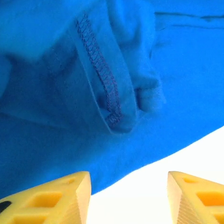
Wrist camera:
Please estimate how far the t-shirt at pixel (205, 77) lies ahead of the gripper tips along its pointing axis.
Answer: 11.3 cm.
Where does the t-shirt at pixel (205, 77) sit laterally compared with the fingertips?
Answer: Right by 7.8 cm.
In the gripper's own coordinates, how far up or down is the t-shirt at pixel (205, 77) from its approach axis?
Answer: Up by 2.1 cm.
